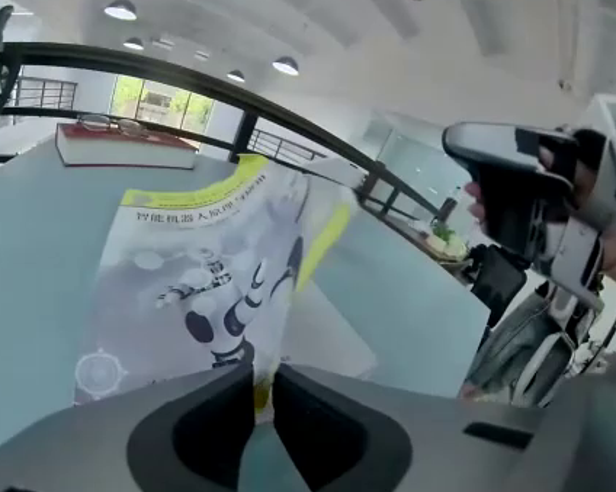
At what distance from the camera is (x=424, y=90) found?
123.11 inches

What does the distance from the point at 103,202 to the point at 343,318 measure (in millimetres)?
298

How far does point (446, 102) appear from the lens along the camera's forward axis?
292.1cm

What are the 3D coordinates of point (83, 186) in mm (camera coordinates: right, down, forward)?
(-286, -86, 192)

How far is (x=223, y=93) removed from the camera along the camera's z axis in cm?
68.9

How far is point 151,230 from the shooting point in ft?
0.55

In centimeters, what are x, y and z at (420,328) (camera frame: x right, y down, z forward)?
(15.3, 10.7, 27.2)

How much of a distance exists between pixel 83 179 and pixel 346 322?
0.39m

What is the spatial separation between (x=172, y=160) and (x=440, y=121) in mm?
3919

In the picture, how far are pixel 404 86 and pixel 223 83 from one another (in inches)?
157.68

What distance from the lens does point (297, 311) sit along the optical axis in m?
0.18

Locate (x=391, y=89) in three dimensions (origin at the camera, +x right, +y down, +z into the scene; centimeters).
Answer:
(157.8, -280.4, 349.6)

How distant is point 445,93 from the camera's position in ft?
9.60

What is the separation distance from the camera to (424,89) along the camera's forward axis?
10.252 ft

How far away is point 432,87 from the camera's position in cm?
305.3

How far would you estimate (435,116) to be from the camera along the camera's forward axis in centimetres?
305.2
